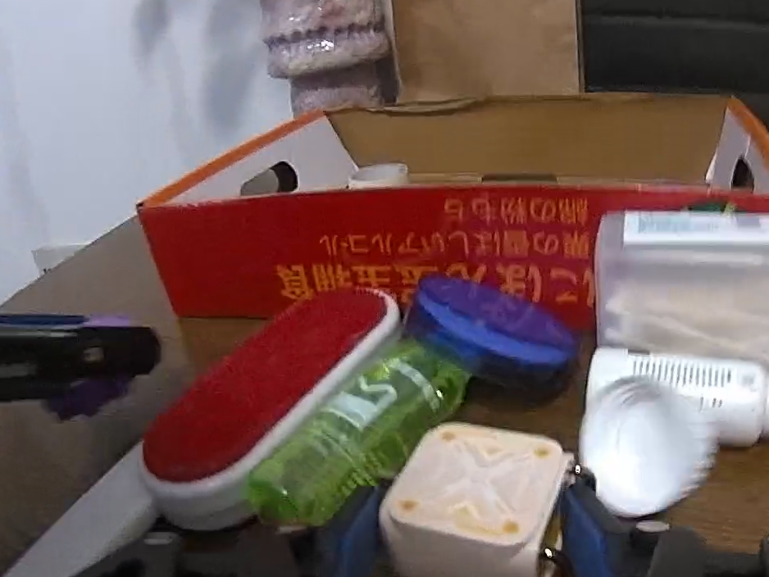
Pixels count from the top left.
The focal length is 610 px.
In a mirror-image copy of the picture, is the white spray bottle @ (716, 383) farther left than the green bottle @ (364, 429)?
yes
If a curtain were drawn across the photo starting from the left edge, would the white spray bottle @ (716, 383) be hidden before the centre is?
no
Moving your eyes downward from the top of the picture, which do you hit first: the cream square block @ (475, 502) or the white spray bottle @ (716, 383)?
the white spray bottle
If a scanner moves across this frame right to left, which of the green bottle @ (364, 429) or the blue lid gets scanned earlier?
the blue lid
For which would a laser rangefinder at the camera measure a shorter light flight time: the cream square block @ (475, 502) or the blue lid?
the cream square block
